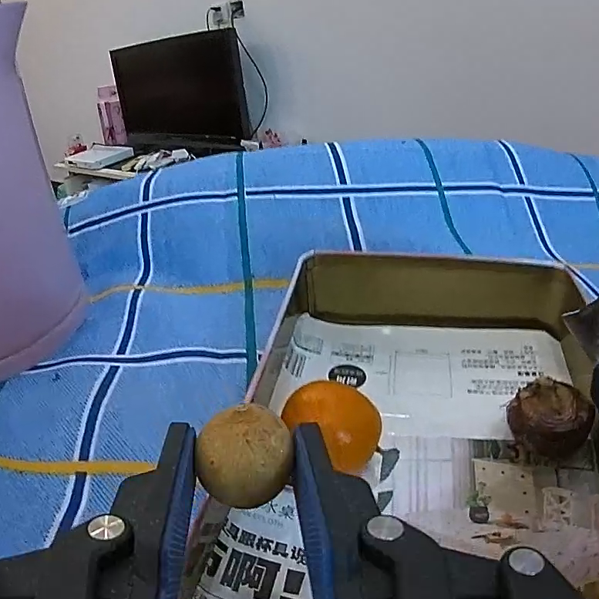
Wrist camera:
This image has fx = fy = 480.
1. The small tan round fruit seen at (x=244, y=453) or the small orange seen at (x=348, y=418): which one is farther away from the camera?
The small orange
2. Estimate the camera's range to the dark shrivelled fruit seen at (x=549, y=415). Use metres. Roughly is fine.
0.16 metres
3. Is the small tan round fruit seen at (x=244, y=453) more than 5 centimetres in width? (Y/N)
N
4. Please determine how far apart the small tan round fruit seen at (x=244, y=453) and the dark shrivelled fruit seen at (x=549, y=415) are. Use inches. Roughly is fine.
5 inches
